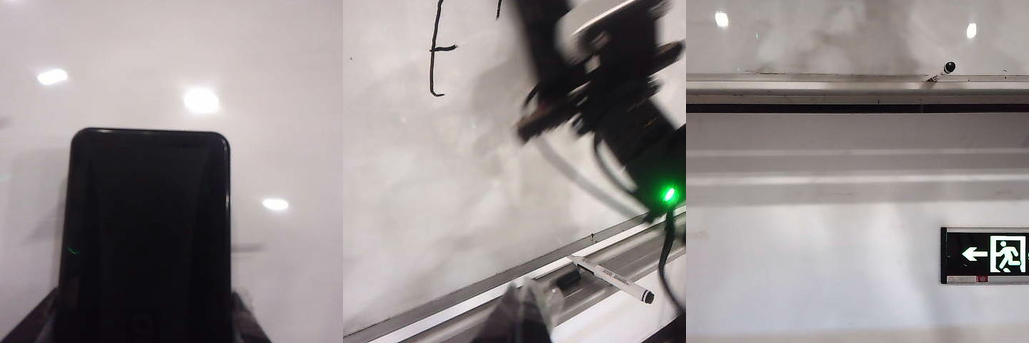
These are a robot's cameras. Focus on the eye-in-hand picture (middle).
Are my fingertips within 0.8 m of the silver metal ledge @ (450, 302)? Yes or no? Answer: yes
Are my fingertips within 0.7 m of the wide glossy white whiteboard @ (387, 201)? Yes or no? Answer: yes
